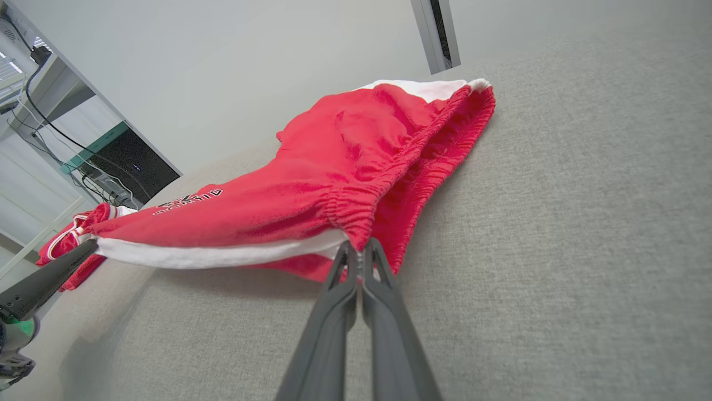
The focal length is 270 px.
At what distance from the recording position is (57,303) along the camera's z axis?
0.428 metres

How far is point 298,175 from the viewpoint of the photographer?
0.551 ft

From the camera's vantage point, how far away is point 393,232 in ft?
0.518

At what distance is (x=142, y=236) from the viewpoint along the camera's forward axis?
21.8cm

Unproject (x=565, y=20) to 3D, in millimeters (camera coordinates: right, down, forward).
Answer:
(402, -384, 501)

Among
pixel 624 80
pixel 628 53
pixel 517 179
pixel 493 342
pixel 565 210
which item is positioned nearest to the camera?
pixel 493 342

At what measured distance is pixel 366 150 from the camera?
0.174 metres

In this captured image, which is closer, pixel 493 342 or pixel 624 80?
pixel 493 342

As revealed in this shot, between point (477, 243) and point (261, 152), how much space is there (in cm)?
38.0

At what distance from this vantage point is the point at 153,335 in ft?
0.766

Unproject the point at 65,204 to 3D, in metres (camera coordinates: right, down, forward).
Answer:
(-2.192, -0.133, 2.004)

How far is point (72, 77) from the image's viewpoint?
85.9 centimetres

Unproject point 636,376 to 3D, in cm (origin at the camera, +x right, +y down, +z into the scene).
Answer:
(9.7, 5.3, 8.9)

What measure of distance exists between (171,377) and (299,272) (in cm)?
12.8

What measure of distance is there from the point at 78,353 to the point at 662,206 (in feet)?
1.602

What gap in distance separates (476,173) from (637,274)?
0.320 ft

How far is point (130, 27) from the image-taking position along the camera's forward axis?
0.692m

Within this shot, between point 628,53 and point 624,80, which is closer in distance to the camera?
point 624,80

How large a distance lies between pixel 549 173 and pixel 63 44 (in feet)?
4.107

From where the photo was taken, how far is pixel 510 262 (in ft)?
0.440

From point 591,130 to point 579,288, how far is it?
112 millimetres

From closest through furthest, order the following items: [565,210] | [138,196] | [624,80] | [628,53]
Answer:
[565,210] < [624,80] < [628,53] < [138,196]

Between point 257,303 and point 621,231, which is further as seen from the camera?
point 257,303
